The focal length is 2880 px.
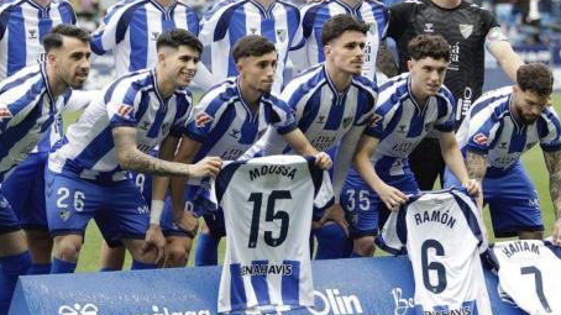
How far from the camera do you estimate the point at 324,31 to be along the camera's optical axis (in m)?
16.6

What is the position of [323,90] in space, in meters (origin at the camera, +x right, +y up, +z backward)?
(0.25, 0.39, -16.70)

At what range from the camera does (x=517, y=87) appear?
17393mm

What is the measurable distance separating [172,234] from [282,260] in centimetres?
139

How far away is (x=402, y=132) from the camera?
17470 mm

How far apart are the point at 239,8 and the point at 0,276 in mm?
3565

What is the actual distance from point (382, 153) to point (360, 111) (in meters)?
1.01

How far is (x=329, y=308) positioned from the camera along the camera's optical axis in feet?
51.0

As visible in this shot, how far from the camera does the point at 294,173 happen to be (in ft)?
50.2

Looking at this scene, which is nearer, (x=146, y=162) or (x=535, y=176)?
(x=146, y=162)

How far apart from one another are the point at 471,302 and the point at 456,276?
19cm

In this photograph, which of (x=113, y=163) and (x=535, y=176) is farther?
(x=535, y=176)

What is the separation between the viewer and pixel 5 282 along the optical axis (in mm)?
16046

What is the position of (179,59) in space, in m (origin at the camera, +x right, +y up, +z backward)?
(-0.54, 0.52, -15.33)

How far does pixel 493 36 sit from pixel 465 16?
9.5 inches

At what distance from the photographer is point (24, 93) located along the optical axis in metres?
14.6

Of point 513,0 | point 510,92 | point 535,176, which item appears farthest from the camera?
point 513,0

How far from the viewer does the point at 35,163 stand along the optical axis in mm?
17746

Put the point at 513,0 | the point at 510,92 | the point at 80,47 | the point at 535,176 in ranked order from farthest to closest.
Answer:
the point at 513,0 > the point at 535,176 > the point at 510,92 > the point at 80,47

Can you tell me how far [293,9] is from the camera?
1912 cm

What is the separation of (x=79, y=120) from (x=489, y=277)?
2.54 meters

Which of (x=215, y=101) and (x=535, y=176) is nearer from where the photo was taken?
(x=215, y=101)

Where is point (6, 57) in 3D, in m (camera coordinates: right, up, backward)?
(-1.73, 0.63, -18.21)
